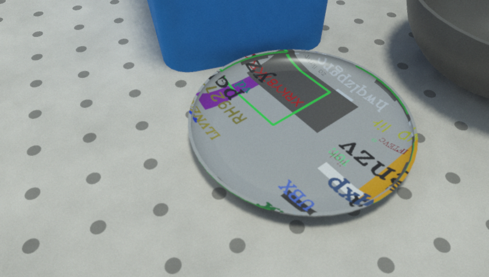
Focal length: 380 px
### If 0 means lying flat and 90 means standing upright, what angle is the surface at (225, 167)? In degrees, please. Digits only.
16

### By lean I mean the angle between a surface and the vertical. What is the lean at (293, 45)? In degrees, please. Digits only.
0

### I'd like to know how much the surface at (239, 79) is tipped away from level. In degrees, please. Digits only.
18

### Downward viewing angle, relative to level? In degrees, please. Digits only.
49

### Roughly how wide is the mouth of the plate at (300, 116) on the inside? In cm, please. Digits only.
14.6

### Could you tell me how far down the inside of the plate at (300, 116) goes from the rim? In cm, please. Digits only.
0.9

